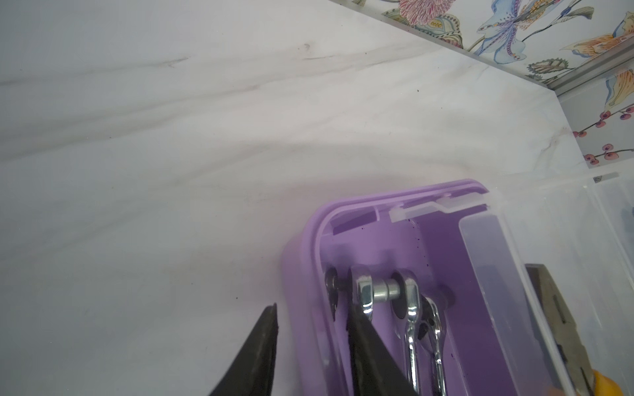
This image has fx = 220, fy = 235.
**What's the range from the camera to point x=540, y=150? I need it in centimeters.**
37.9 cm.

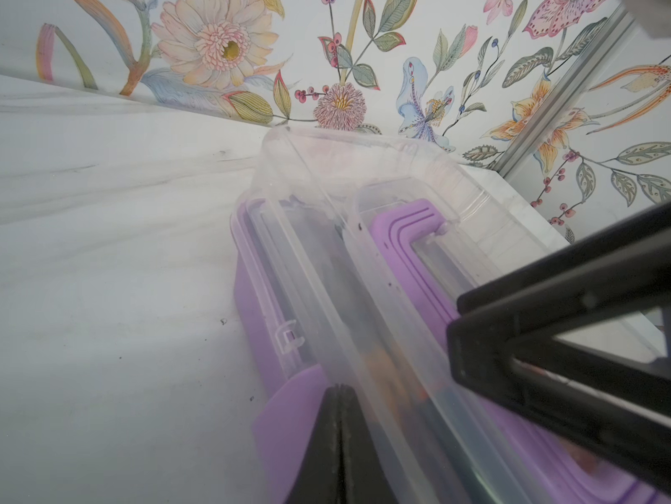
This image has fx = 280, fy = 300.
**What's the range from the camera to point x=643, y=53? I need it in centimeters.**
48.5 cm.

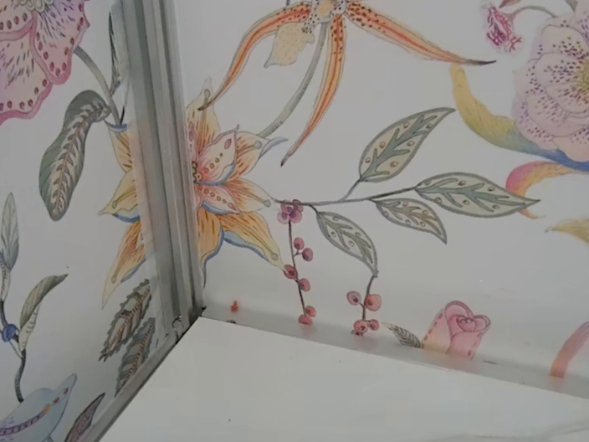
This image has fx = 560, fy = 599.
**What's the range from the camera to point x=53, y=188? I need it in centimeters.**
42.3 cm.

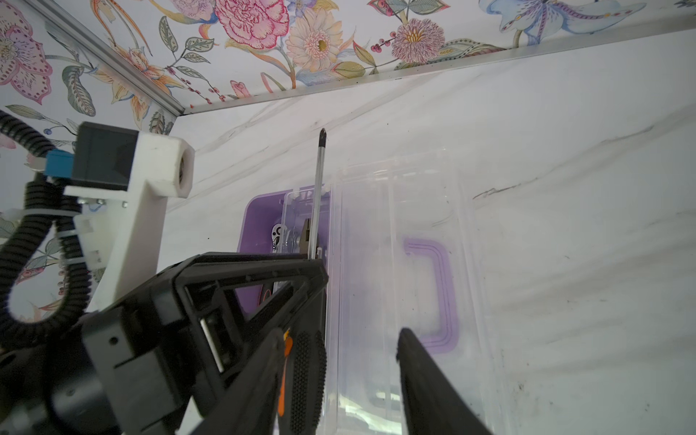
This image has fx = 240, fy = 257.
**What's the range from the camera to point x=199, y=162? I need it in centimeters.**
60.7 cm.

